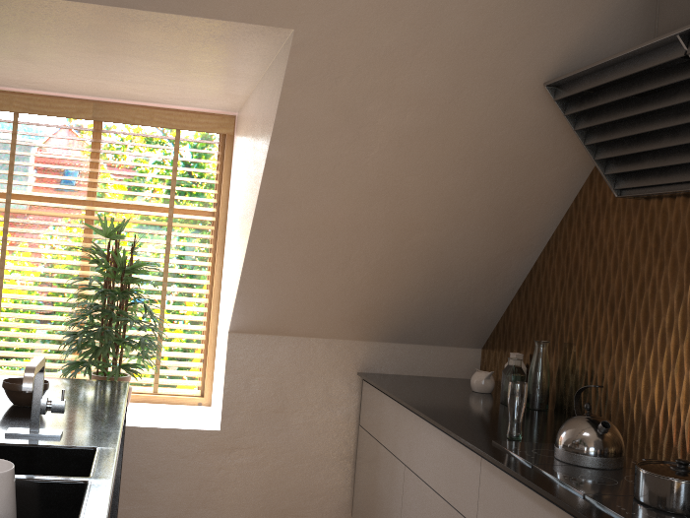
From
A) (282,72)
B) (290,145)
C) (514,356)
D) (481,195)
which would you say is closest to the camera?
(282,72)

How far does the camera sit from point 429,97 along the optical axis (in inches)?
120

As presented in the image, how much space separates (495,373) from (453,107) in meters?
1.56

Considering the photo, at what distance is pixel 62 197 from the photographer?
14.6 feet

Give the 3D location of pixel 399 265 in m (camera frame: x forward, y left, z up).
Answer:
(3.79, -0.23, -0.03)

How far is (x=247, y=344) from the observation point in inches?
162

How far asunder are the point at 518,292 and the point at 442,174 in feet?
2.91

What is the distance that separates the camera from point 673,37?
2.32 m

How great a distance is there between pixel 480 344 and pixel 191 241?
1628 millimetres

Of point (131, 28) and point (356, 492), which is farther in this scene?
point (356, 492)

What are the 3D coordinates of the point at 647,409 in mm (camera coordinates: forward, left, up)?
(2945, -992, -492)

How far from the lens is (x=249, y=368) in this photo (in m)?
4.12

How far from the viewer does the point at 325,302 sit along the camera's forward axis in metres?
3.97

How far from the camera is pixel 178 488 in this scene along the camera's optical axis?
406 centimetres

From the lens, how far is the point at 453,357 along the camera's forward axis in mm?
4339

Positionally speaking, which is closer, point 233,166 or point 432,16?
point 432,16

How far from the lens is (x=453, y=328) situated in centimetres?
421

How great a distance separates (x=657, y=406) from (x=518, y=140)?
3.44 feet

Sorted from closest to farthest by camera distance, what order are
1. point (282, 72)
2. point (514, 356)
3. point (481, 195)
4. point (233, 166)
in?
1. point (282, 72)
2. point (481, 195)
3. point (514, 356)
4. point (233, 166)

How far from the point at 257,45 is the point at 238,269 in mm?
1155

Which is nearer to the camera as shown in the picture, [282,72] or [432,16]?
[432,16]

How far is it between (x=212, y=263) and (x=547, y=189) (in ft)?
6.49

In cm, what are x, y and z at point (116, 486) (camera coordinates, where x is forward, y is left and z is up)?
(340, 89, -89)
